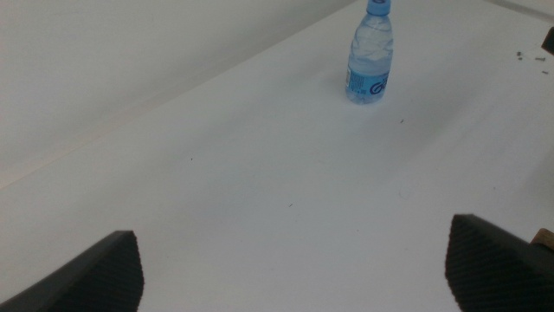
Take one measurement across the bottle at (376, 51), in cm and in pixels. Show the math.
Real size: about 6.0 cm
Opposite edges: (351, 48), (391, 54)
Apparent size = sqrt((391 - 351)^2 + (54 - 48)^2) = 40 px
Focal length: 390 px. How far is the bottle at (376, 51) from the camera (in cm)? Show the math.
Depth = focal length * real size / apparent size = 390 * 6.0 / 40 = 58.5 cm
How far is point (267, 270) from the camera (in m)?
0.458
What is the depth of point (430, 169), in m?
0.549
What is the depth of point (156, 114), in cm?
65.8
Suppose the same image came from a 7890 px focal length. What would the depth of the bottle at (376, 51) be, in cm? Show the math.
Depth = focal length * real size / apparent size = 7890 * 6.0 / 40 = 1183.5 cm
